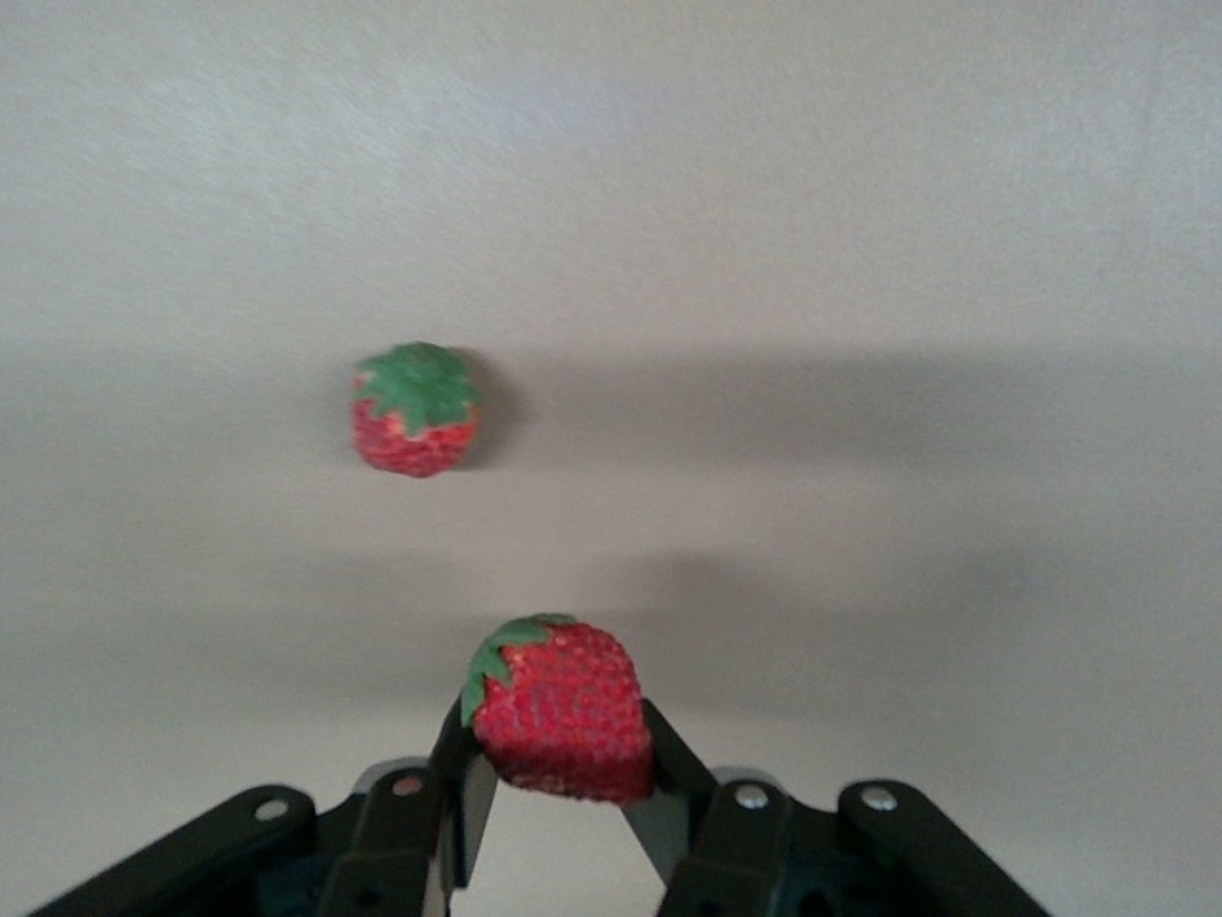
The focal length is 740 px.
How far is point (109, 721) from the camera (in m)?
0.228
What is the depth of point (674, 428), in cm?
20.4
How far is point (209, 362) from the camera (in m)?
0.199
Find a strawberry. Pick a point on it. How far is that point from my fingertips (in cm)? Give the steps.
Where the fingertips would meet: at (567, 730), depth ≈ 16.4 cm
Strawberry: at (554, 715), depth ≈ 13.3 cm
Ahead = object depth − fingertip depth = 13.3 − 16.4 = -3.1 cm
Right of the fingertips ≈ 0.0 cm
Down from the fingertips ≈ -1.4 cm
Straight-line distance = √(ahead² + right² + down²) = √((-3.1)² + 0.0² + (-1.4)²) = 3.4 cm
